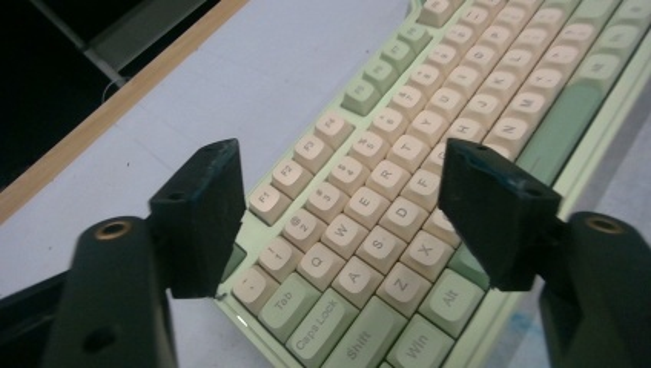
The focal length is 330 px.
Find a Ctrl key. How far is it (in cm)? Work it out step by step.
Location: (320, 331)
Edges: (306, 318), (337, 341)
Apparent size = sqrt((337 - 306)**2 + (341 - 318)**2) = 39 px
True size ~ 1.6 cm
Depth = focal length * true size / apparent size = 330 * 1.6 / 39 = 13.5 cm
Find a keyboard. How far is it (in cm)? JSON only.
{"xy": [355, 289], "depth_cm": 14.6}
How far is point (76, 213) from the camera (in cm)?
28.3
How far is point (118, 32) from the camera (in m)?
1.363
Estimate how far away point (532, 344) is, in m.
0.141
